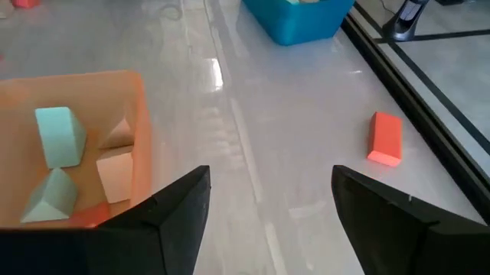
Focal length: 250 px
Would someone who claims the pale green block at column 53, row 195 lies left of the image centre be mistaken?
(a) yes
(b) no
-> (b)
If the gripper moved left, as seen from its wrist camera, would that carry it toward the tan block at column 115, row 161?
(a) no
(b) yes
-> (b)
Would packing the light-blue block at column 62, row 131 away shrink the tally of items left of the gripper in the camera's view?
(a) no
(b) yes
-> (b)
